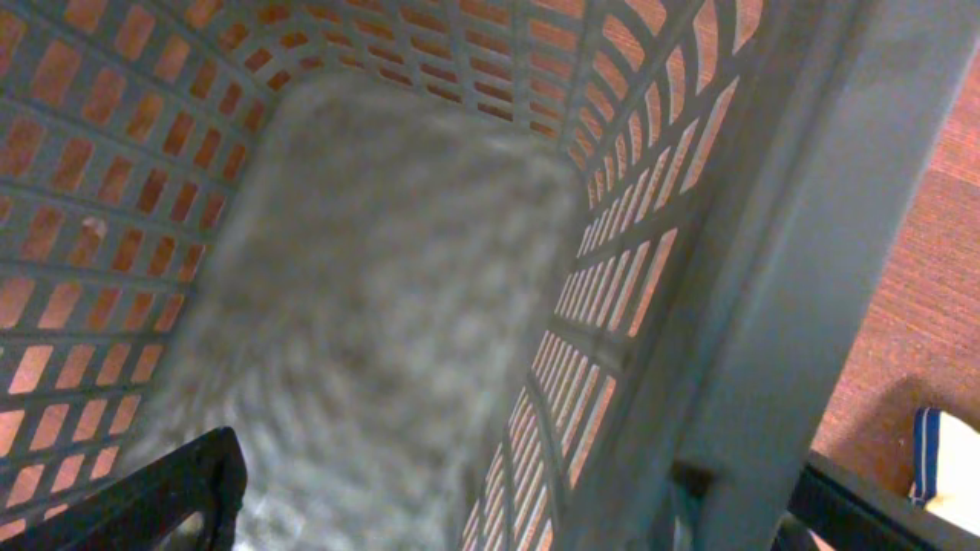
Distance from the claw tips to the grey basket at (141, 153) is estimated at 237 millimeters.
